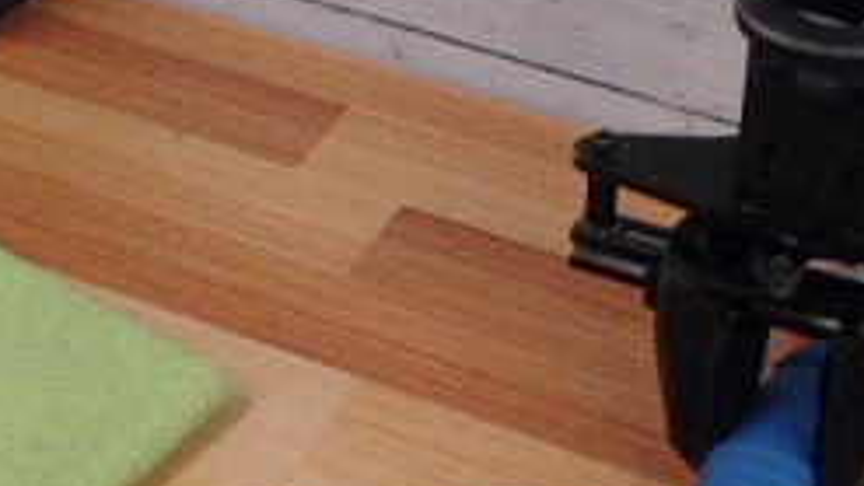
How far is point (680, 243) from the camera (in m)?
0.43
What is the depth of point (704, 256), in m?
0.42
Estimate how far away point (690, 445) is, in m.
0.45
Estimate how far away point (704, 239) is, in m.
0.43
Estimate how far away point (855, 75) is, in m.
0.38
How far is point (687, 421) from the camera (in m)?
0.45
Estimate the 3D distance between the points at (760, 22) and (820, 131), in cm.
2.6
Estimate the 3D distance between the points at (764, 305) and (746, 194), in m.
0.03
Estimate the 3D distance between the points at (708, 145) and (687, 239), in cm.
2.0
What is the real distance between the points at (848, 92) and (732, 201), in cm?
3.9
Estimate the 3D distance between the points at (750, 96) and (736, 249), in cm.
4.6
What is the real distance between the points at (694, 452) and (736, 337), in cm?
2.6
